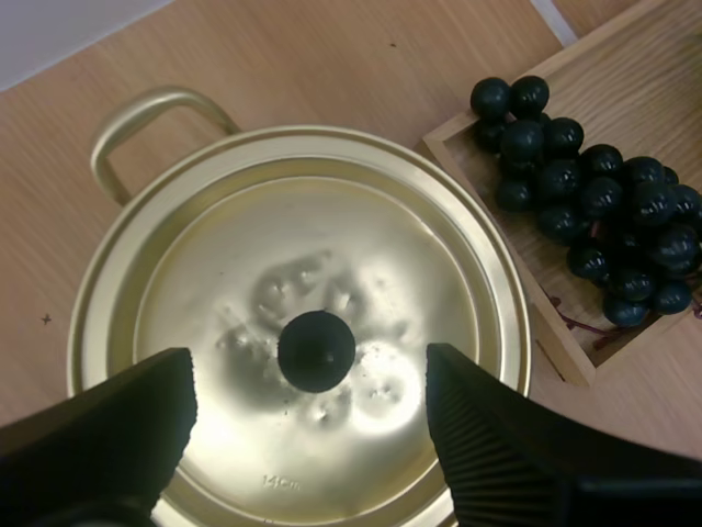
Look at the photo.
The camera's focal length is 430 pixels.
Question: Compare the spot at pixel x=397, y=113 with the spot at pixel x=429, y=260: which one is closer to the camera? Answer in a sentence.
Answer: Between the spot at pixel x=397, y=113 and the spot at pixel x=429, y=260, the one more in the foreground is the spot at pixel x=429, y=260.

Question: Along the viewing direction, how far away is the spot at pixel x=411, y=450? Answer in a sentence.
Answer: The spot at pixel x=411, y=450 lies at roughly 16.6 centimeters from the camera.

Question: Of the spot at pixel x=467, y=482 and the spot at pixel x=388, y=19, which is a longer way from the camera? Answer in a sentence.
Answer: Of the spot at pixel x=467, y=482 and the spot at pixel x=388, y=19, the more distant from the viewpoint is the spot at pixel x=388, y=19.

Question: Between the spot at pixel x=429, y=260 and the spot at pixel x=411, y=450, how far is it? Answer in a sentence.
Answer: The distance from the spot at pixel x=411, y=450 to the spot at pixel x=429, y=260 is 7.5 centimeters.

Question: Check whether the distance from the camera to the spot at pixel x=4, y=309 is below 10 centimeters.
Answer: No

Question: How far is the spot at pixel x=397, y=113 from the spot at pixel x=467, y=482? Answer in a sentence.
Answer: From the spot at pixel x=397, y=113 to the spot at pixel x=467, y=482 it is 21.1 centimeters.

